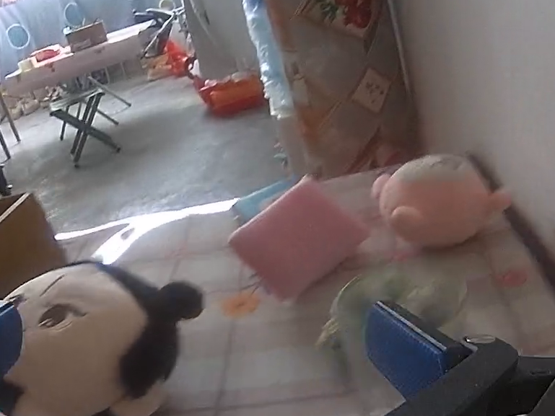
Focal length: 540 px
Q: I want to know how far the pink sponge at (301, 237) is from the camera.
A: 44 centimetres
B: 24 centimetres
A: A
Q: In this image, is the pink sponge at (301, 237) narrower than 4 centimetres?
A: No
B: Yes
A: A
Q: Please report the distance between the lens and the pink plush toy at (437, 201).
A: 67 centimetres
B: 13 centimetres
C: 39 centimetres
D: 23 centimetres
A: C
